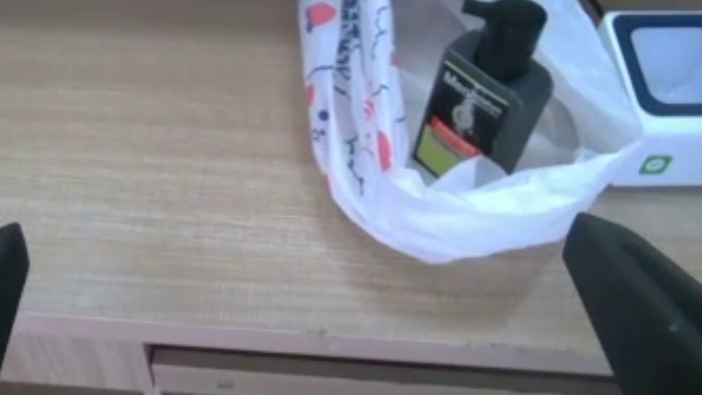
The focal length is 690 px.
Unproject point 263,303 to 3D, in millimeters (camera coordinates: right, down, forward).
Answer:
(-52, 62, 406)

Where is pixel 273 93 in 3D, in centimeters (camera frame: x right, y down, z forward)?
(-5.8, -7.4, 51.7)

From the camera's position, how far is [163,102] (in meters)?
0.497

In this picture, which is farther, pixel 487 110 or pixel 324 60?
pixel 324 60

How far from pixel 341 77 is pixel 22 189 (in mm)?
219

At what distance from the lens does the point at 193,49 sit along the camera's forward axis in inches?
21.07

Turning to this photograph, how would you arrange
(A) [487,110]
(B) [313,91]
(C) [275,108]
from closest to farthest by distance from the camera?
(A) [487,110] < (B) [313,91] < (C) [275,108]

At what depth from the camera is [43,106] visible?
47.7 cm

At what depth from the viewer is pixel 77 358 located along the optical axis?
1.483 feet

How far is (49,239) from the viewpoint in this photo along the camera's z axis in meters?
0.408

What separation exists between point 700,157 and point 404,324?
0.747 ft

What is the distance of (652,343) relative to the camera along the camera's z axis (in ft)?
0.364

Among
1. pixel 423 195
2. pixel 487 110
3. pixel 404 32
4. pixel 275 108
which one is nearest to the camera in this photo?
pixel 423 195

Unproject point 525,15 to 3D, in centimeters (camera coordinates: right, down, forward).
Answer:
(8.7, -9.3, 39.8)

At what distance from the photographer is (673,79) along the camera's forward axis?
49.7cm

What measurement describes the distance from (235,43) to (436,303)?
0.258 metres

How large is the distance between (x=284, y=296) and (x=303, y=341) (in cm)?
2.9

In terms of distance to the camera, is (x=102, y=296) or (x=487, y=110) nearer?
(x=102, y=296)

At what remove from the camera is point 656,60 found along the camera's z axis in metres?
0.504

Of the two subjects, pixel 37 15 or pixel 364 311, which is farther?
pixel 37 15

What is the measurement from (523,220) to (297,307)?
0.432 ft

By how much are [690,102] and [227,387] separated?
358 millimetres

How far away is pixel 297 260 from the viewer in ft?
1.408
